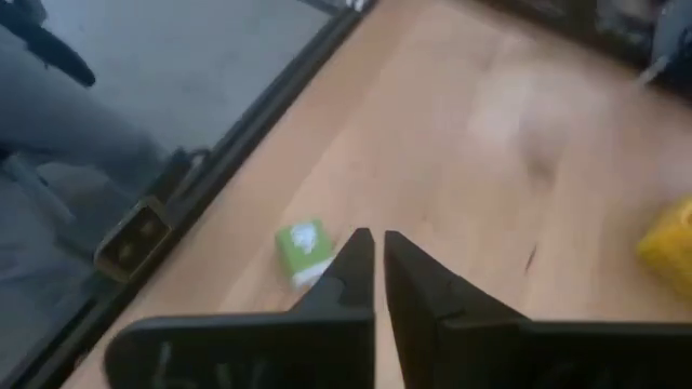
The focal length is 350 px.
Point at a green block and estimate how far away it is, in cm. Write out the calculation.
Location: (304, 243)
Edge pixels: (282, 261), (331, 245)
Apparent size = √((331 - 282)² + (261 - 245)²) = 52 px
Physical size ≈ 3.1 cm
Distance from the camera = focal length · physical size / apparent size = 350 · 3.1 / 52 = 20.9 cm
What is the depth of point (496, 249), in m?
0.269
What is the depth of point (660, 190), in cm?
31.4
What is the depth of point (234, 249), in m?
0.242
